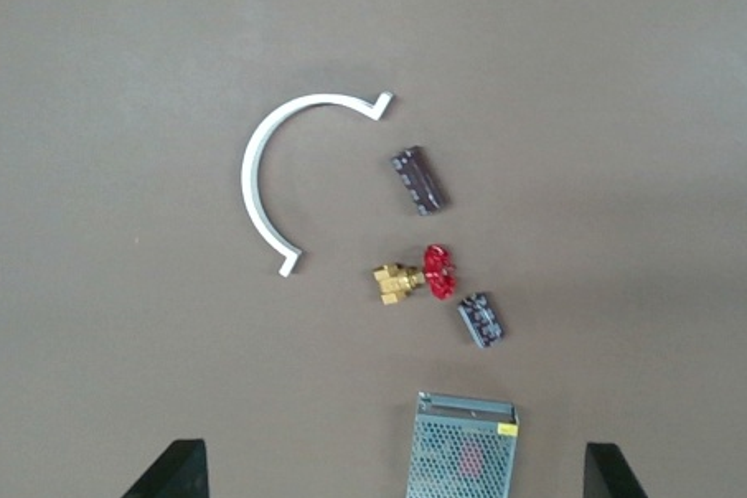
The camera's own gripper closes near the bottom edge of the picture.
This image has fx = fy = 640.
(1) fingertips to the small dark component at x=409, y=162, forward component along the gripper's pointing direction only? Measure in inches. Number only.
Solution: 17
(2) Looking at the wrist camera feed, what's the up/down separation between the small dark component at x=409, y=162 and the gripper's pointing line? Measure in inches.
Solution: 4 up
